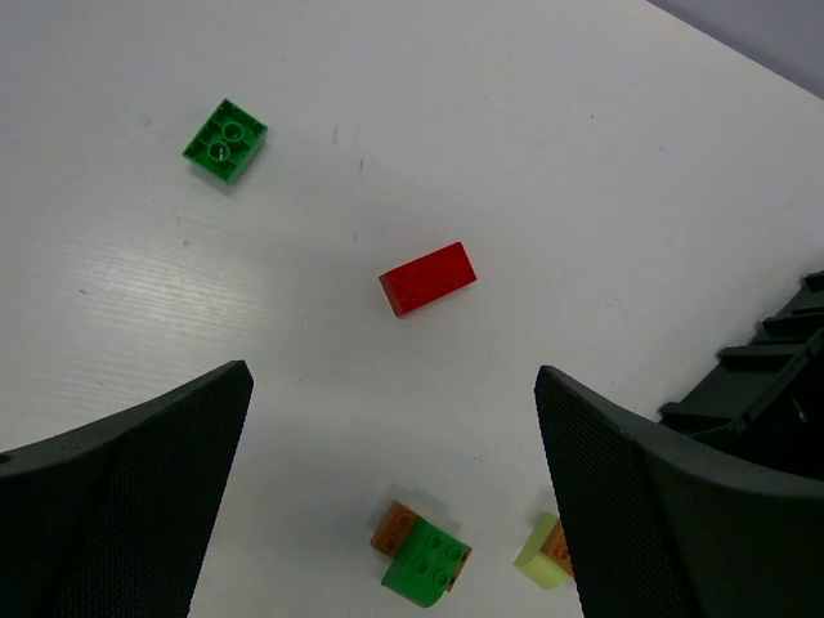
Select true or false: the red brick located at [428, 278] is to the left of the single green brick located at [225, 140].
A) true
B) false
B)

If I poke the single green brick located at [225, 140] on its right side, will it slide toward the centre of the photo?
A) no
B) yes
A)

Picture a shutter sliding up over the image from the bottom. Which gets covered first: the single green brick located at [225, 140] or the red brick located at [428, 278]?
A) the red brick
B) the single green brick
A)

